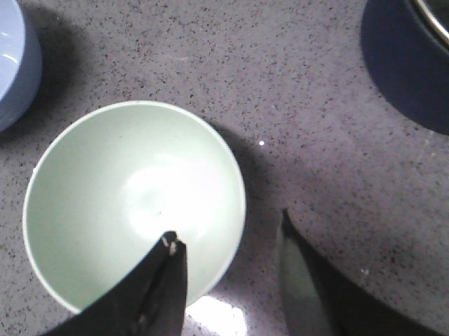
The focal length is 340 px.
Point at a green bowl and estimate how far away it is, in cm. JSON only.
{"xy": [134, 203], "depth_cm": 25.1}
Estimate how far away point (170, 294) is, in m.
0.095
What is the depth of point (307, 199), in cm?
24.2
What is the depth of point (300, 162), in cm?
24.9
